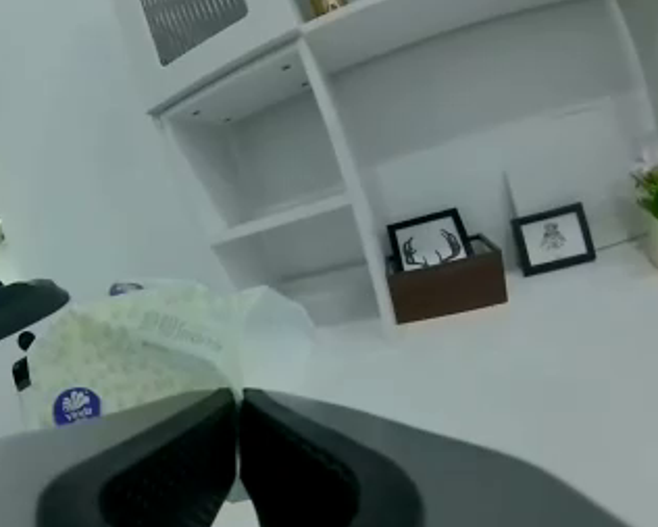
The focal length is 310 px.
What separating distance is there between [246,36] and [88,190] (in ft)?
2.725

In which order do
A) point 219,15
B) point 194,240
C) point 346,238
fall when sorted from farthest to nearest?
point 194,240 > point 346,238 > point 219,15

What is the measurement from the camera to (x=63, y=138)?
801 mm

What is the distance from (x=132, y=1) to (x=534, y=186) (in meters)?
0.884

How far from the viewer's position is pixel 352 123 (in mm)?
662

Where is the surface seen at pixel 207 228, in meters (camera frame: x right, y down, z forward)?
(-0.216, -0.063, 0.531)

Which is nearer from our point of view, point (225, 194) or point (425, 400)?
point (425, 400)

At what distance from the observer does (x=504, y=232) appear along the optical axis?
677 millimetres

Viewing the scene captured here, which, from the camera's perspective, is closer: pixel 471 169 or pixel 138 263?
pixel 471 169

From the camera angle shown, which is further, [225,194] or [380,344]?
[225,194]

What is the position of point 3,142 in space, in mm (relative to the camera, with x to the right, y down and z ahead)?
(-1435, -544, 866)

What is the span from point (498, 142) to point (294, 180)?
0.449 meters

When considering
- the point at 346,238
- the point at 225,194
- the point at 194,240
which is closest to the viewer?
the point at 225,194

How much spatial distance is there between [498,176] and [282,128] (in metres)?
0.481

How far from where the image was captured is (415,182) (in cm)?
68.0

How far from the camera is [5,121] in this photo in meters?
0.831

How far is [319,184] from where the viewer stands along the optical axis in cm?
70.0

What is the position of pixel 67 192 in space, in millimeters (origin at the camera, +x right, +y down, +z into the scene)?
(-931, -252, 862)

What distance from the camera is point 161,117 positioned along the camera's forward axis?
0.469m

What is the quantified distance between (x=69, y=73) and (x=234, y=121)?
724 millimetres

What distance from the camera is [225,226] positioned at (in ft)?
1.951

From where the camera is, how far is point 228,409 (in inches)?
3.76

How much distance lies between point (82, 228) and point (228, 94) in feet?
2.737
